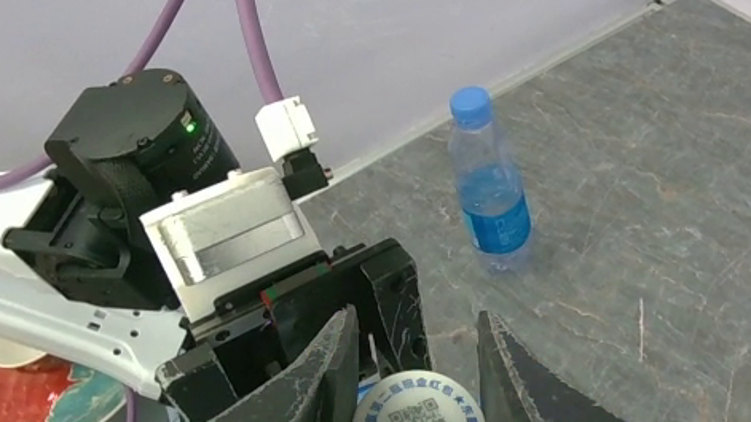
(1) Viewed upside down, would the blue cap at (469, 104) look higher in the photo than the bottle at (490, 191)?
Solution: No
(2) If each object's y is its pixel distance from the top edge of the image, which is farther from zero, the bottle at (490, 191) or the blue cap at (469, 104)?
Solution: The bottle
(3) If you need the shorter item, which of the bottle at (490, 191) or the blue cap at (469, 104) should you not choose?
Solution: The bottle
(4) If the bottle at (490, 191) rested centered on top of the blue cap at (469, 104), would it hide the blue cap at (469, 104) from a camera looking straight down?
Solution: Yes
